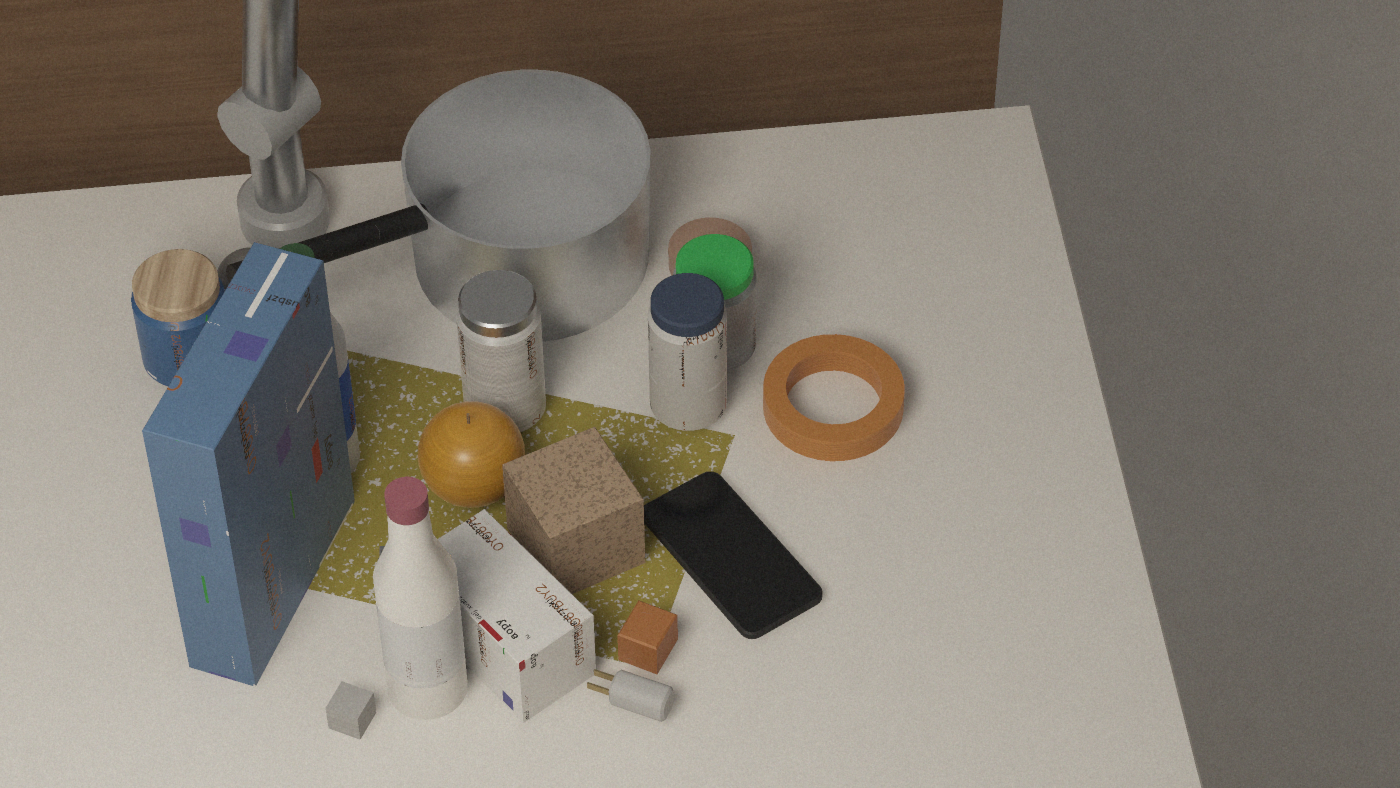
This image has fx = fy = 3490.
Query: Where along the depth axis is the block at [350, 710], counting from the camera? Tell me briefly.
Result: 8.4 feet.
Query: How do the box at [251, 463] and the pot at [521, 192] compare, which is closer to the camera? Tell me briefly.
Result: The box is nearer.
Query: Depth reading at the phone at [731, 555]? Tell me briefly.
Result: Estimated at 8.8 feet.
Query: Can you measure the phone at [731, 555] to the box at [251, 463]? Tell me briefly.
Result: Best guess: 1.3 feet.
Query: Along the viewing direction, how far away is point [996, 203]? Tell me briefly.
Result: About 9.6 feet from the camera.
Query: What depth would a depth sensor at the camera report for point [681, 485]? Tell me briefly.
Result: Looks like 8.9 feet.
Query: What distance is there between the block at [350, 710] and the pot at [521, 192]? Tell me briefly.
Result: 1.8 feet
